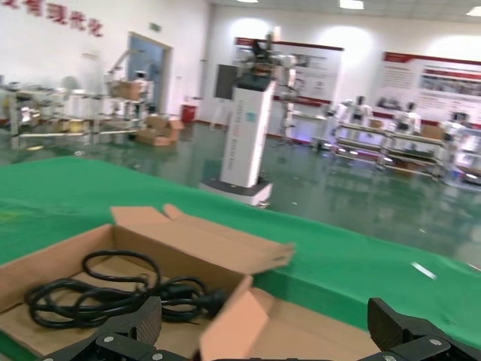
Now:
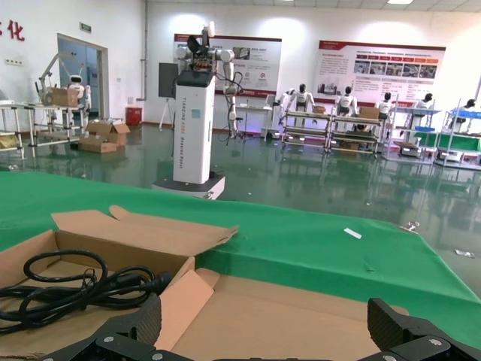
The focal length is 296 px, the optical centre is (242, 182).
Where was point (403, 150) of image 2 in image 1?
[467, 176]
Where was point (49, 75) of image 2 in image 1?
[118, 69]
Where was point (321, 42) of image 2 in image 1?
[386, 54]
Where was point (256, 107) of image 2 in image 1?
[309, 116]
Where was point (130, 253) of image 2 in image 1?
[184, 260]
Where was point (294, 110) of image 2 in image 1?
[349, 122]
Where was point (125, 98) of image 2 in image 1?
[182, 96]
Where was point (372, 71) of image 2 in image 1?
[440, 88]
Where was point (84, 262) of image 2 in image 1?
[138, 263]
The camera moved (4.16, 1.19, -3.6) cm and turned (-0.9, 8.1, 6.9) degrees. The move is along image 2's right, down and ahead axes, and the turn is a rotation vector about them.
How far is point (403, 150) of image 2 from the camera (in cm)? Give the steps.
Same point in image 1: (467, 176)
Lens distortion: small
With the camera's turn undone = (467, 176) rotated by (0.9, -8.1, -6.9) degrees = (405, 150)
Disparity in x = 405 - 403 = 2 px, too small to triangulate
Estimated depth: about 582.8 cm
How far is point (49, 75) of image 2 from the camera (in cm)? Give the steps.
Same point in image 1: (118, 69)
Lens distortion: small
With the camera's turn undone = (118, 69) rotated by (0.9, -8.1, -6.9) degrees = (50, 74)
Disparity in x = 50 - 49 = 1 px, too small to triangulate
Estimated depth: about 490.4 cm
